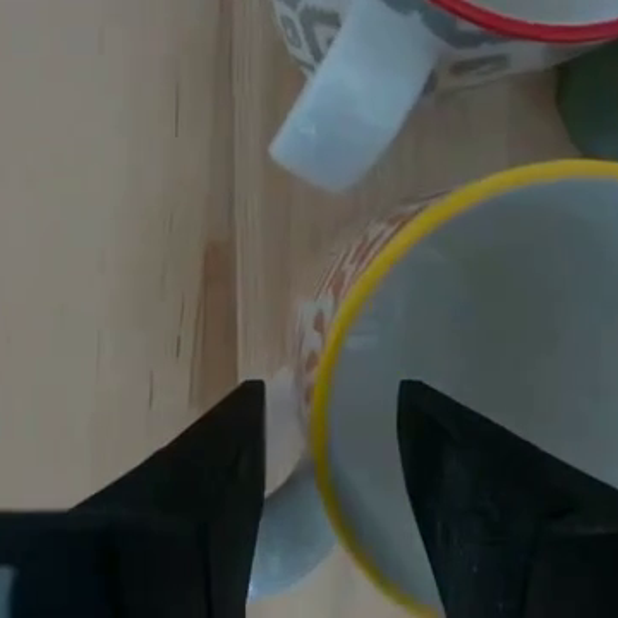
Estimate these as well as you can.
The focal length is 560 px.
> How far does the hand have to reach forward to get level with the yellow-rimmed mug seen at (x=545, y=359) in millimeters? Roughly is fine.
Estimated 33 millimetres.
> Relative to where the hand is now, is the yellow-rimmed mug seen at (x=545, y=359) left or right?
It's right for the yellow-rimmed mug seen at (x=545, y=359).
